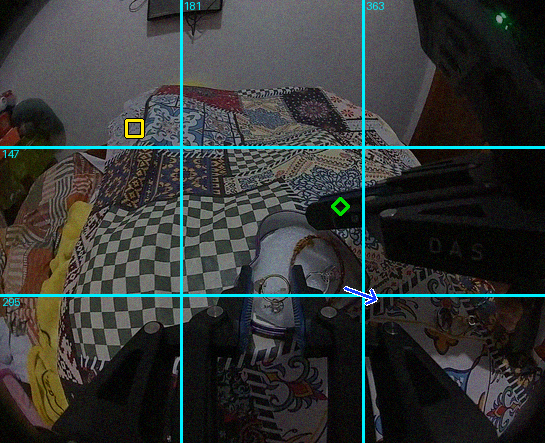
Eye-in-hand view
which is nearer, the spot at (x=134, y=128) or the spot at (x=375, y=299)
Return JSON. {"value": "spot at (x=375, y=299)"}
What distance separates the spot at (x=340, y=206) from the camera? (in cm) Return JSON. {"value_cm": 11.4}
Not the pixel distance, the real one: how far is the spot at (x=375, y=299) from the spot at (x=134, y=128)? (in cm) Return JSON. {"value_cm": 46.2}
